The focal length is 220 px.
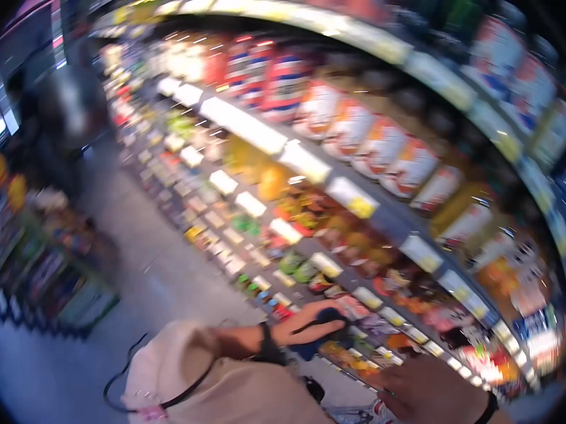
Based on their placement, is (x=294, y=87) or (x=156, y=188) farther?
(x=156, y=188)

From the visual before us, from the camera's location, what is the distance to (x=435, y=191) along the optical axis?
0.32 meters

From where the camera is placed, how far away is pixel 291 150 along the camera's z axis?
42.1 cm

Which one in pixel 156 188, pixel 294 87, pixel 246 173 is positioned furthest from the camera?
pixel 156 188

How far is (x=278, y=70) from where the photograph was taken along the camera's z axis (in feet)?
1.12

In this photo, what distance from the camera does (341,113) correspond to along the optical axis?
0.34 m

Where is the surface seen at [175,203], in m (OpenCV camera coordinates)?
(-0.751, -0.061, 1.389)

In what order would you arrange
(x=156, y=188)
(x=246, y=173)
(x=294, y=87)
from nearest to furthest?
(x=294, y=87), (x=246, y=173), (x=156, y=188)

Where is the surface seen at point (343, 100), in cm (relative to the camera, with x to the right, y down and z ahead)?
(10.3, -18.9, 32.1)

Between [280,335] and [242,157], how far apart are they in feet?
1.55

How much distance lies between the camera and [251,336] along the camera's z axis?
36.2cm

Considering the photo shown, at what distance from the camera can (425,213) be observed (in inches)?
14.40

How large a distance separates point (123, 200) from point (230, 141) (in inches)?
60.54

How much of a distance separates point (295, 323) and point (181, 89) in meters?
0.65

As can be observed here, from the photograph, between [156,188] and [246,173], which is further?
[156,188]

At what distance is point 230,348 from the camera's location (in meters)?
0.34

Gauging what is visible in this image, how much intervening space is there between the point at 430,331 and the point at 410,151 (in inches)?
21.23

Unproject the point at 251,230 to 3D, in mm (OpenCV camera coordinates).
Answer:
(-118, 71, 820)

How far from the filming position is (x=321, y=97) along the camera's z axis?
1.116ft

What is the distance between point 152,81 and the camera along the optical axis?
51.8 cm

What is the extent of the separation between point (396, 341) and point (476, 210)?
2.122 ft

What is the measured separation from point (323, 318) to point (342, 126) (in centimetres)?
35.7
